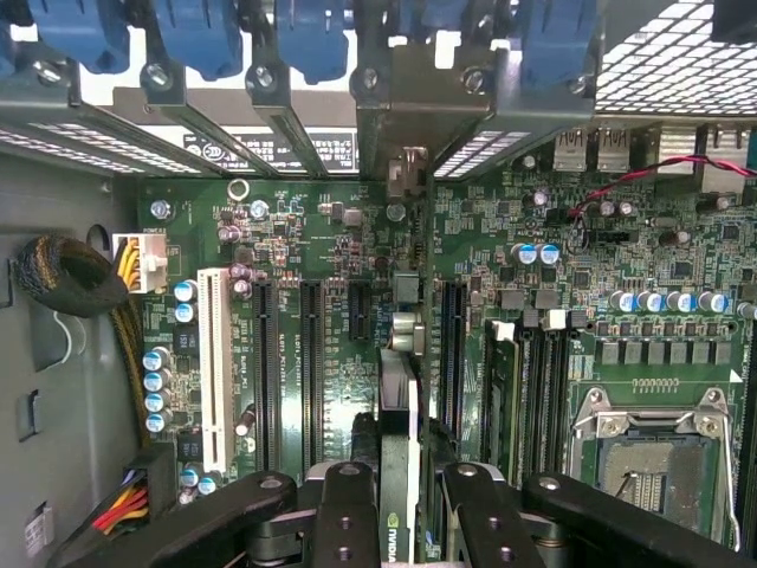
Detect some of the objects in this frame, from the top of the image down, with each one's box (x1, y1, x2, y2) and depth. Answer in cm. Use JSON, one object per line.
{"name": "blue plastic latch", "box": [28, 0, 130, 73], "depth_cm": 7.7}
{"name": "blue plastic latch", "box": [154, 0, 242, 80], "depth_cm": 7.7}
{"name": "blue plastic latch", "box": [276, 0, 348, 84], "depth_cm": 8.0}
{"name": "blue plastic latch", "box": [516, 0, 599, 90], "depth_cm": 7.7}
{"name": "green computer motherboard", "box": [140, 170, 757, 543], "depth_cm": 20.5}
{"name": "black braided cable bundle", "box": [14, 234, 149, 445], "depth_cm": 14.0}
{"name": "blue-topped capacitor", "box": [511, 244, 538, 265], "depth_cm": 19.8}
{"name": "blue-topped capacitor", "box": [536, 244, 561, 266], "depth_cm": 19.7}
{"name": "white PCI slot", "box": [196, 269, 234, 473], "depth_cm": 19.0}
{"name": "blue-topped capacitor", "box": [174, 279, 198, 303], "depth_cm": 19.5}
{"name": "black PCIe slot", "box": [300, 282, 324, 472], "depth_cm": 20.2}
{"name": "black PCIe slot", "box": [252, 282, 280, 470], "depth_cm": 19.9}
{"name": "black PCIe slot", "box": [440, 282, 467, 440], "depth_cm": 20.2}
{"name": "black PCIe slot", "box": [348, 282, 371, 341], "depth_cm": 20.1}
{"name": "blue-topped capacitor", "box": [666, 291, 697, 314], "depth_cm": 20.2}
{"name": "blue-topped capacitor", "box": [638, 291, 664, 312], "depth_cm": 20.0}
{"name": "blue-topped capacitor", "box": [142, 347, 170, 372], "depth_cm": 19.7}
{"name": "blue-topped capacitor", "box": [144, 389, 170, 413], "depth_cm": 19.8}
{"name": "blue-topped capacitor", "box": [145, 408, 173, 433], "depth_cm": 19.9}

